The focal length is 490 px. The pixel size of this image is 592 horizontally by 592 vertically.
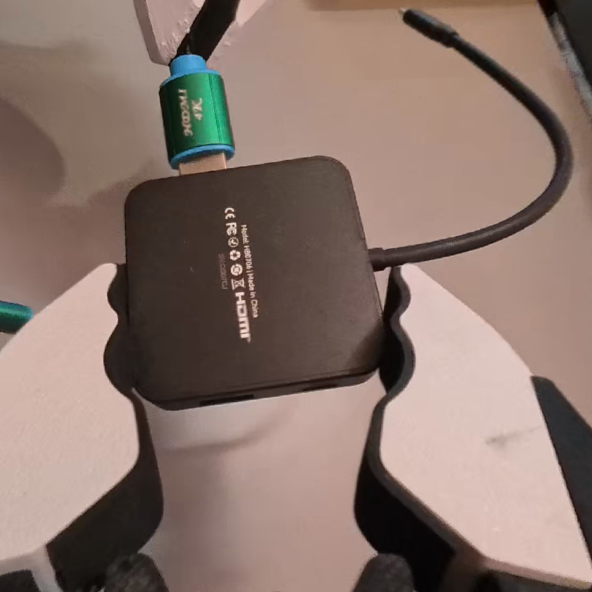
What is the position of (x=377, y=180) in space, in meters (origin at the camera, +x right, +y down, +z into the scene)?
(0.053, -0.078, 0.337)

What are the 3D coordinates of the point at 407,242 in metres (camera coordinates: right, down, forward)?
(0.070, -0.035, 0.326)

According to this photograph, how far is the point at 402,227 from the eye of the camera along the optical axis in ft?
1.078

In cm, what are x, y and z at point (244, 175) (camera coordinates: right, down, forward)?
(-1.4, -3.2, 13.2)

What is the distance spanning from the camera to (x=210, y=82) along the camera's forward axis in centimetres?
14.3

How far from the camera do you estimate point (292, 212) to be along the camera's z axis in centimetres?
12.8

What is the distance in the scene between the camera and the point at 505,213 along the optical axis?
0.362 meters

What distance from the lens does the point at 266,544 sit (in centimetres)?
23.1

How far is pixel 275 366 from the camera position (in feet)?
0.373

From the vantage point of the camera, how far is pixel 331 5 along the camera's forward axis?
38.9 centimetres

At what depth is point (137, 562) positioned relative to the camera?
5.9cm

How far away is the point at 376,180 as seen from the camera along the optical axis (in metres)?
0.337
